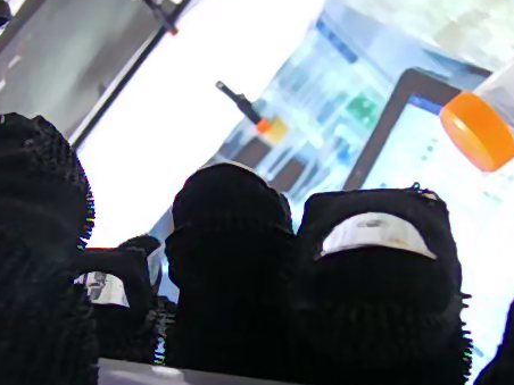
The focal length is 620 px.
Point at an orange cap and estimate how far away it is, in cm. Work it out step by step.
Position in the image: (474, 125)
Edge pixels: (450, 100), (506, 163)
Size in the image = sqrt((506 - 450)^2 + (163 - 100)^2) = 84 px
Actual size: about 3.4 cm
Depth = focal length * actual size / size in the image = 620 * 3.4 / 84 = 25.1 cm
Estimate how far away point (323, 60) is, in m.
1.034
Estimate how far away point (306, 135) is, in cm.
103.5
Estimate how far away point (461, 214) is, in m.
0.788
